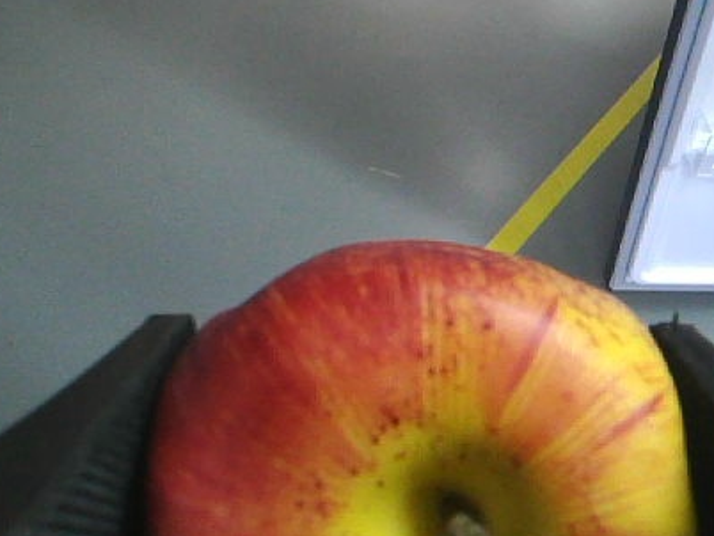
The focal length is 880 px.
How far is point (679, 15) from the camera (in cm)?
114.7
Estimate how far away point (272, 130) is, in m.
1.893
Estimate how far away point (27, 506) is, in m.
0.072
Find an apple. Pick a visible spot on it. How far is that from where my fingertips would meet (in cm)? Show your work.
Where the fingertips would meet: at (424, 381), depth ≈ 12.0 cm
Apple: at (430, 430), depth ≈ 9.1 cm
Ahead = object depth - fingertip depth = 9.1 - 12.0 = -2.9 cm
Right of the fingertips ≈ 0.1 cm
Down from the fingertips ≈ -0.2 cm
Distance = √(ahead² + right² + down²) = √((-2.9)² + 0.1² + (-0.2)²) = 2.9 cm
